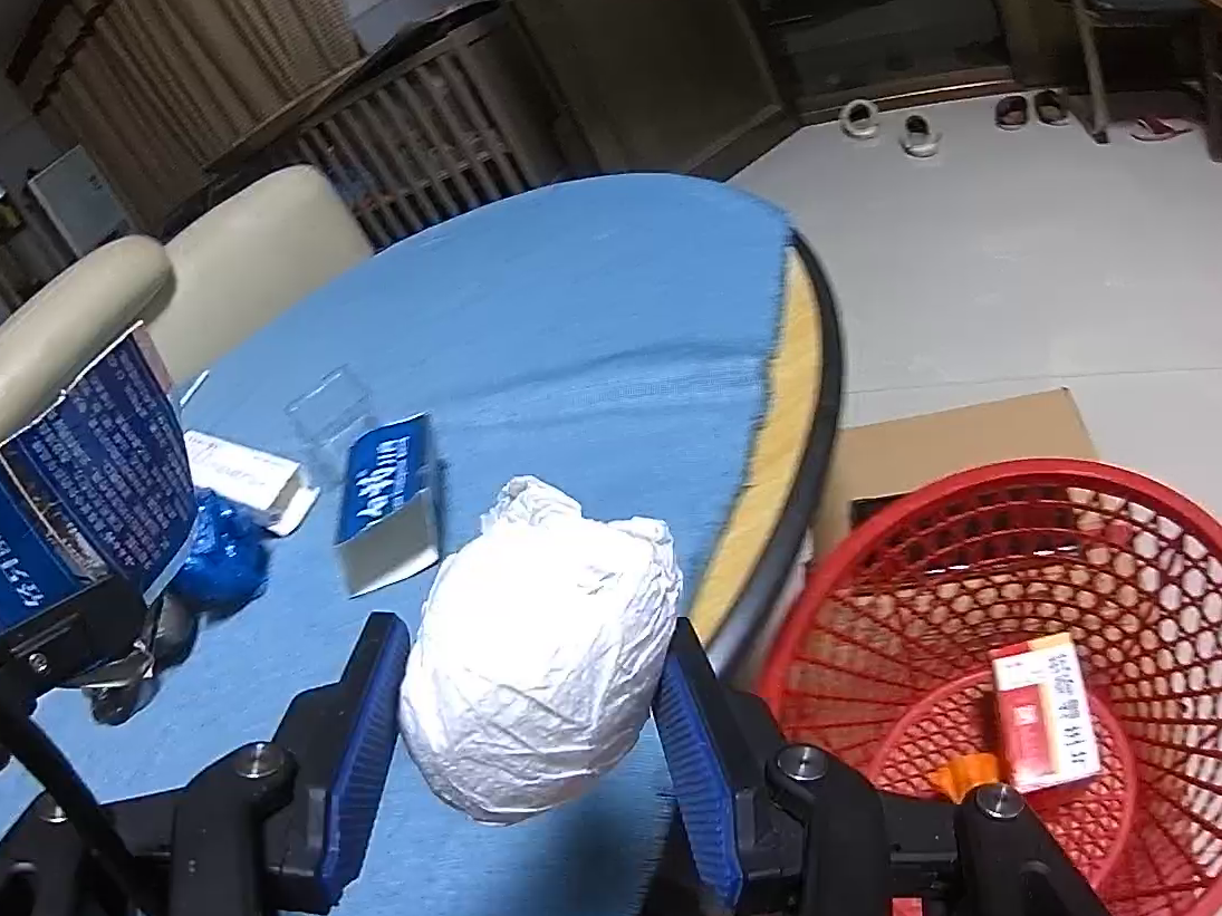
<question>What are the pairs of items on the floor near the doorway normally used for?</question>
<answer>They are worn on the feet for walking.</answer>
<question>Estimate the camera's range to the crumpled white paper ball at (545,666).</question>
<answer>10.0 cm.</answer>
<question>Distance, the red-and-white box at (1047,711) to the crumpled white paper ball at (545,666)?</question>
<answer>31.7 cm.</answer>
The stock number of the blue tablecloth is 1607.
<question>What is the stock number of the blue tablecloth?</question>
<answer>1607</answer>
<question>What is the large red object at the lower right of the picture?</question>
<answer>A plastic basket</answer>
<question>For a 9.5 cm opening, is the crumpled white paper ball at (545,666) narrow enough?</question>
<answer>Yes.</answer>
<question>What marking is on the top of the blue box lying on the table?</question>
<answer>White lettering</answer>
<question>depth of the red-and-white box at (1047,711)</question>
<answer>24.9 cm.</answer>
